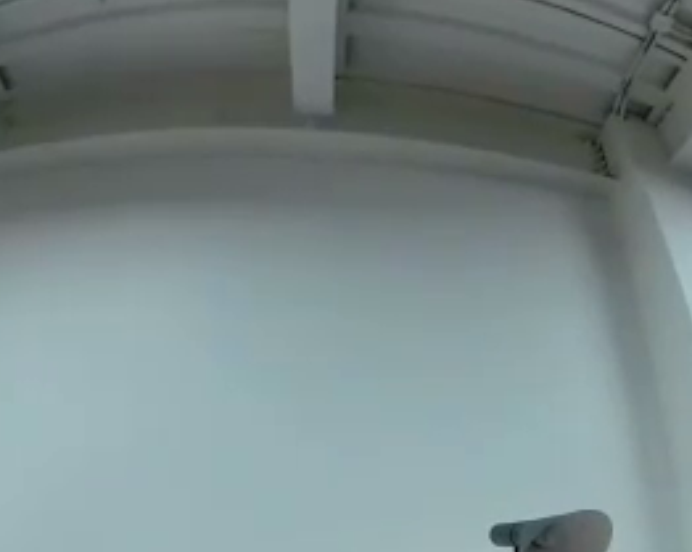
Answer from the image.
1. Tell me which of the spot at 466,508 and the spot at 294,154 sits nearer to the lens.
spot at 466,508
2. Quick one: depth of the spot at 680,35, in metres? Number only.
1.24
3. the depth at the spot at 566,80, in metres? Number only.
1.59
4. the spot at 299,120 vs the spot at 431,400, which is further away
spot at 299,120
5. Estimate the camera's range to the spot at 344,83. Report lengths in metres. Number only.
1.81
